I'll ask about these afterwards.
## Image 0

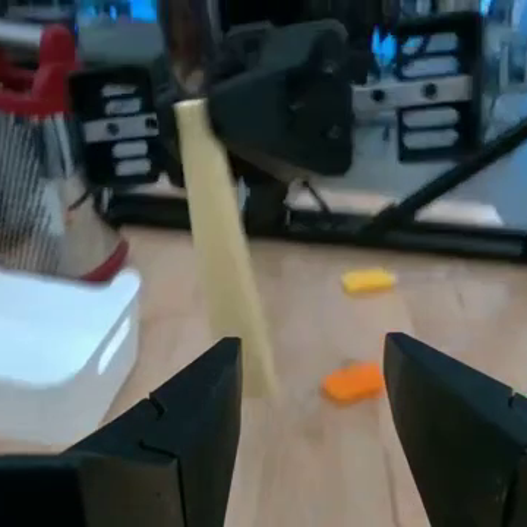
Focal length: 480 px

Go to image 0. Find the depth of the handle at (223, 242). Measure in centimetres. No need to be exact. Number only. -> 15
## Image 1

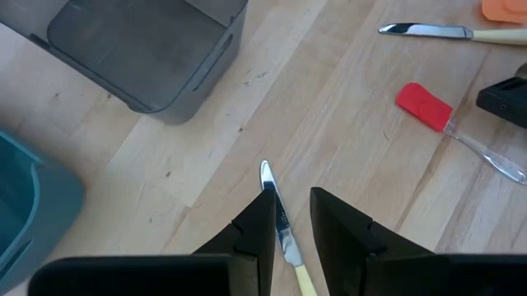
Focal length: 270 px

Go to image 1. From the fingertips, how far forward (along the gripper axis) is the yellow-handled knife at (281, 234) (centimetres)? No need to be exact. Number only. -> 12
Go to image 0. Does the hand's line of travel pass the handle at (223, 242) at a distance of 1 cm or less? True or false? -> false
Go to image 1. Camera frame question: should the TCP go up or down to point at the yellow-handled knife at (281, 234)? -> down
